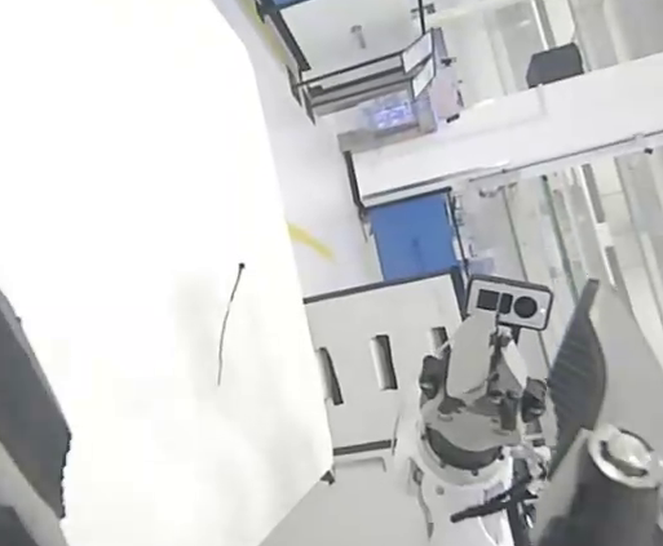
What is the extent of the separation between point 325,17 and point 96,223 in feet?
11.57

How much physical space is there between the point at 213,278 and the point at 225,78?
273mm

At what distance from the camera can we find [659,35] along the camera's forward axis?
4.20 meters

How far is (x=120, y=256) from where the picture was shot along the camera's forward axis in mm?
369

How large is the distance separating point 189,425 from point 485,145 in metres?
3.12

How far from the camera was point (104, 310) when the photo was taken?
336 mm

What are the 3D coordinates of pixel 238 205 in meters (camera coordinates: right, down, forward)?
(-0.100, -0.071, 0.623)

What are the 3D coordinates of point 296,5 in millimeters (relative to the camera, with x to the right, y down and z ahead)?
(-203, -1558, 3371)

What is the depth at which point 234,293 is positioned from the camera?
0.56 m

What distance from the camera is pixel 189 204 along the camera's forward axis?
0.50 metres

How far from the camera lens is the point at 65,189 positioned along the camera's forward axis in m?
0.32

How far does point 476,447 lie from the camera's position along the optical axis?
471mm

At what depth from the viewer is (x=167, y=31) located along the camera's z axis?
51.6 cm

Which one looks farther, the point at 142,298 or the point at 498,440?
the point at 498,440

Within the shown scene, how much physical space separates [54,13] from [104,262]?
0.15 metres

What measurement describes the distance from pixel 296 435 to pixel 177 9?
0.46 metres

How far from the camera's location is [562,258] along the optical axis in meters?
5.15

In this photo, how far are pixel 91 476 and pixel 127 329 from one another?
0.09 meters

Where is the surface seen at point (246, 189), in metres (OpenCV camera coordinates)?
(-0.098, -0.096, 0.668)
